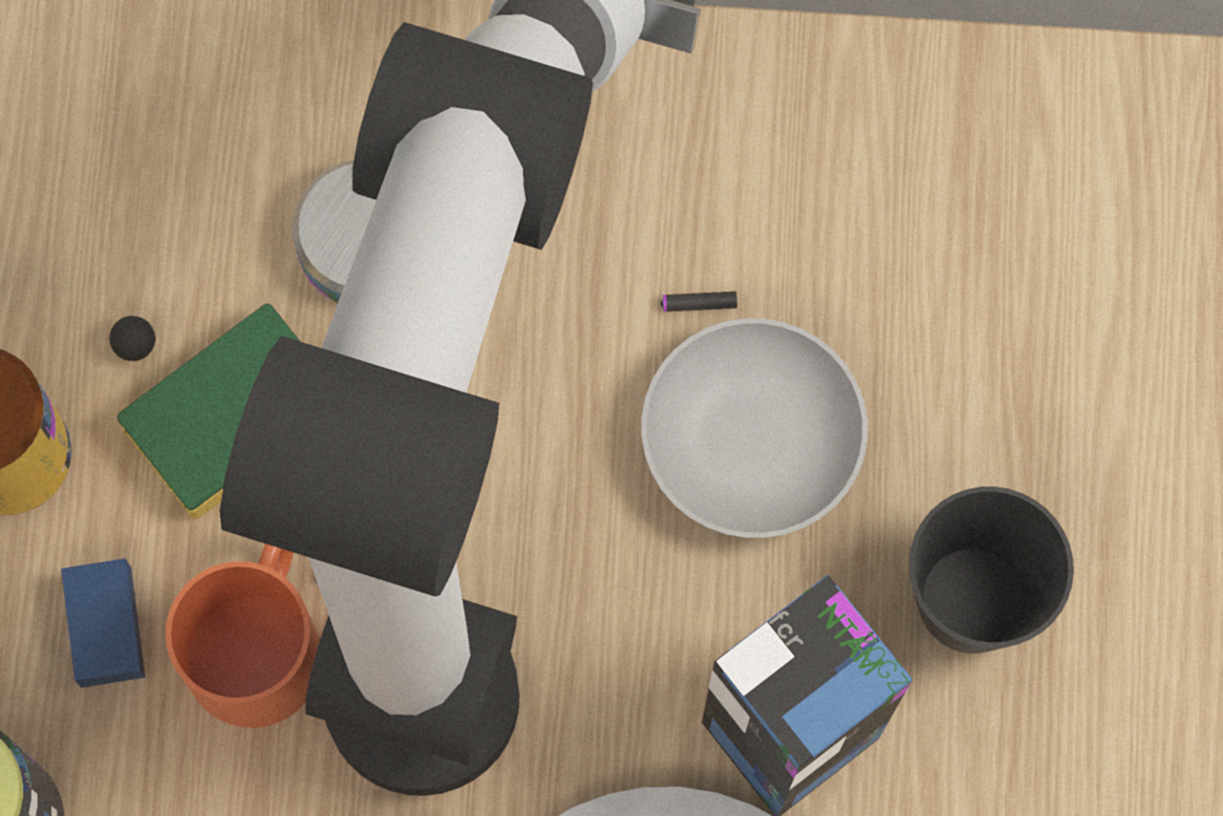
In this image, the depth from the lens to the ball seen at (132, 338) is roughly 1.89 m.
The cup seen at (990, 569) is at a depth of 1.88 m.
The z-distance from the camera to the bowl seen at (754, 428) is 1.90 m.
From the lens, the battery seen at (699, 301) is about 1.91 m away.
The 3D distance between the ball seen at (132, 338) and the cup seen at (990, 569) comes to 0.52 m.
